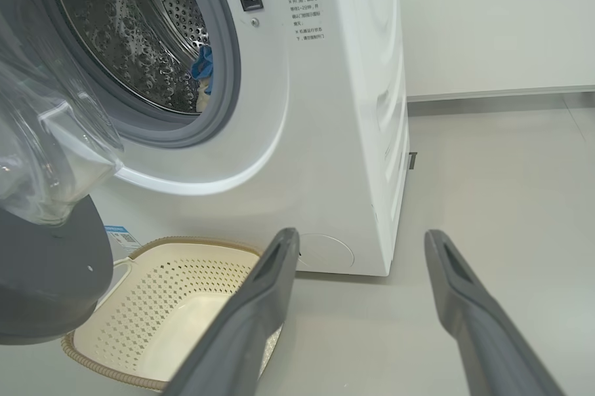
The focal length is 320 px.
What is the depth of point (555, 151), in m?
0.804
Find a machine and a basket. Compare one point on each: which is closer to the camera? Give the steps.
Machine: pixel (335, 138), depth ~ 40.0 cm
Basket: pixel (178, 294), depth ~ 63.5 cm
Comparison: 40.0 < 63.5
Closer to the camera: machine
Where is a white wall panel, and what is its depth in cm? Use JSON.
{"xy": [520, 33], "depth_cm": 82.3}
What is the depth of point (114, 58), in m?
0.582
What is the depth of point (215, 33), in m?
0.355
